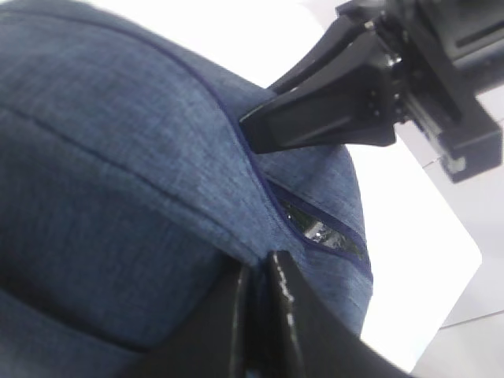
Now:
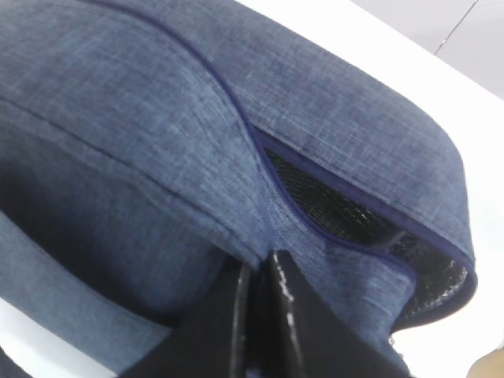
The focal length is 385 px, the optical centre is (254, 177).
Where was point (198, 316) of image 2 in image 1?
on the gripper
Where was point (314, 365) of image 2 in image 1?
on the gripper
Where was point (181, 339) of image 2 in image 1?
on the gripper
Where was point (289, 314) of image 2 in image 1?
on the gripper
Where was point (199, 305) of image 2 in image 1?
on the gripper
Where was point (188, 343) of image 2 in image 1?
on the gripper
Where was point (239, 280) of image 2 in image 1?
on the gripper
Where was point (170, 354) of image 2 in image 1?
on the gripper
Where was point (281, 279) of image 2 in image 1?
on the gripper
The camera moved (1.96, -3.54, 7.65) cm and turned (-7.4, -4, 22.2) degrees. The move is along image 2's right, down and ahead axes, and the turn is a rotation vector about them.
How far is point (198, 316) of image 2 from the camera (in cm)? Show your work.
Same point in image 1: it moves with the camera, so can't triangulate
Estimated depth ≈ 8.3 cm
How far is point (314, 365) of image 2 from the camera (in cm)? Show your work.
Same point in image 1: it moves with the camera, so can't triangulate
Estimated depth ≈ 6.6 cm
